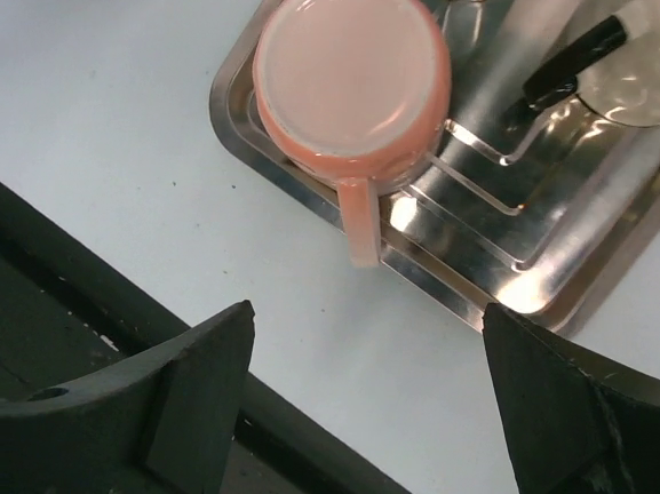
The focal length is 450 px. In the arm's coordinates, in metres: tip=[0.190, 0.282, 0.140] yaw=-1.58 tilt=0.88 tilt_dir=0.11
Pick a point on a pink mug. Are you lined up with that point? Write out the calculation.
Pink mug: at (351, 69)
Where the gripper would land if lowered straight down: (398, 285)
Offset right in the image ≈ -0.010 m
Offset up in the image ≈ 0.093 m
Image right, in the arm's axes = (cos(yaw), sin(yaw)) = (cos(-1.58), sin(-1.58)) = (-0.009, -1.000)
Image up, in the arm's axes = (-sin(yaw), cos(yaw)) = (1.000, -0.009)
Move = offset right × image right + offset up × image up = -0.010 × (-0.009, -1.000) + 0.093 × (1.000, -0.009) = (0.093, 0.009) m
Target = tip + move = (0.190, 0.282) + (0.093, 0.009) = (0.283, 0.291) m
Distance to move = √(0.093² + 0.009²) = 0.093 m
Lined up (within 0.02 m)? 0.093 ≥ 0.02, so no
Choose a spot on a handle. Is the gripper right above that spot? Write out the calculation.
Handle: at (357, 192)
Where the gripper would land if lowered straight down: (398, 285)
Offset right in the image ≈ -0.010 m
Offset up in the image ≈ 0.046 m
Image right, in the arm's axes = (cos(yaw), sin(yaw)) = (cos(-1.58), sin(-1.58)) = (-0.009, -1.000)
Image up, in the arm's axes = (-sin(yaw), cos(yaw)) = (1.000, -0.009)
Move = offset right × image right + offset up × image up = -0.010 × (-0.009, -1.000) + 0.046 × (1.000, -0.009) = (0.046, 0.010) m
Target = tip + move = (0.190, 0.282) + (0.046, 0.010) = (0.236, 0.292) m
Distance to move = √(0.046² + 0.010²) = 0.047 m
Lined up (within 0.02 m)? 0.047 ≥ 0.02, so no
